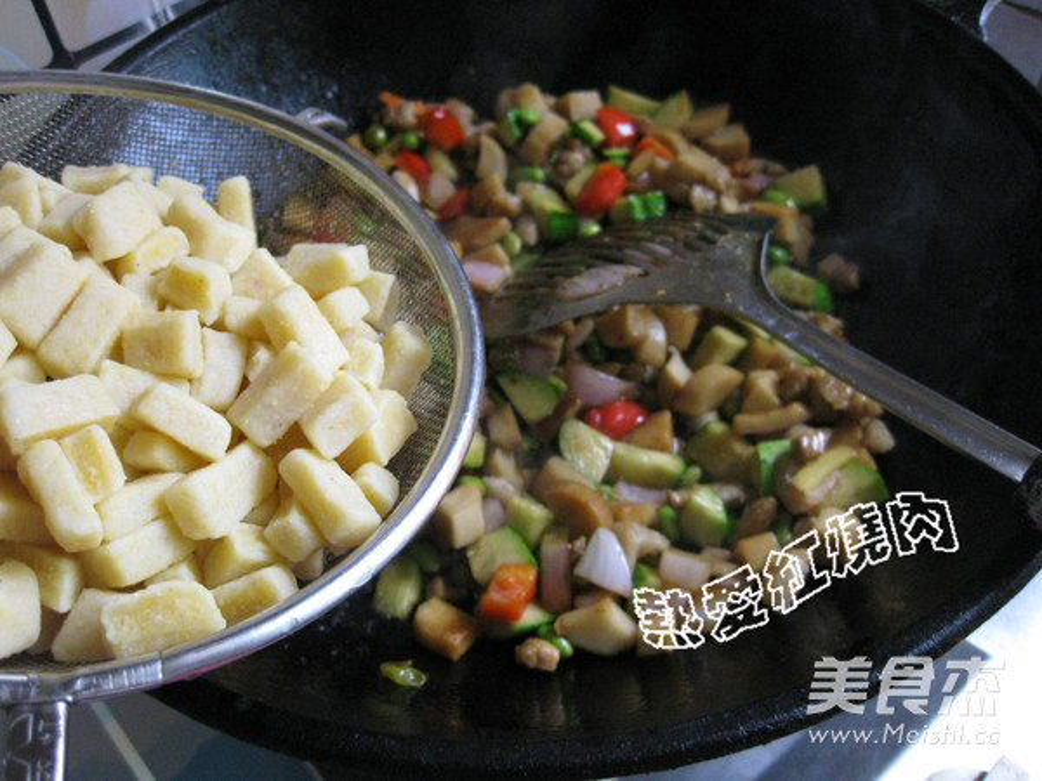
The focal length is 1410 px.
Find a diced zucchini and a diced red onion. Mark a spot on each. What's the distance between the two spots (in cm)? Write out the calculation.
Diced zucchini: pixel (645, 465), depth ≈ 44.8 cm
Diced red onion: pixel (596, 384), depth ≈ 46.3 cm
Difference across the image ≈ 3.0 cm
Depth difference = 46.3 - 44.8 = 1.5 cm
Straight-line distance = √(difference across the image² + depth difference²) = √(3.0² + 1.5²) = 3.4 cm
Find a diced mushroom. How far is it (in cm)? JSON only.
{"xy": [598, 629], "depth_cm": 40.2}
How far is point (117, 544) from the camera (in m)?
0.345
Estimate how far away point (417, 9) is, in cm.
52.1
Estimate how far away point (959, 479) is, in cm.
42.5
